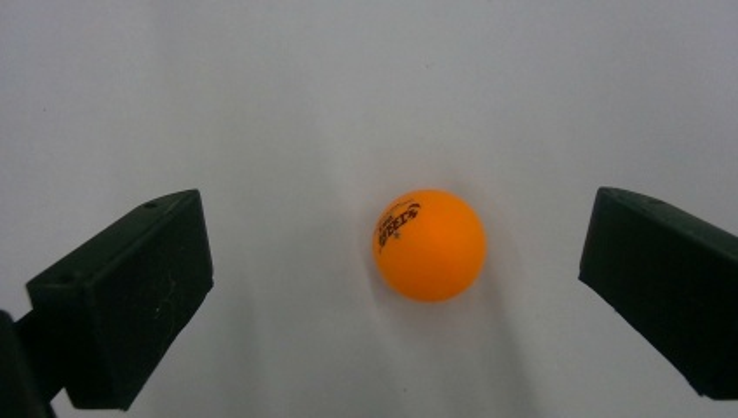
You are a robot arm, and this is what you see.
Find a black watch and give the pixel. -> The camera can't see the black watch from here.
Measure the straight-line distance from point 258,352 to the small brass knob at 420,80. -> This image doesn't seem to have a small brass knob in it.
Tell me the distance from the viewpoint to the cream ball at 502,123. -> No cream ball in view, so I can't say.
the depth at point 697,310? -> Approx. 6.3 cm
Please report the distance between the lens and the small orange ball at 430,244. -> Approx. 12.1 cm
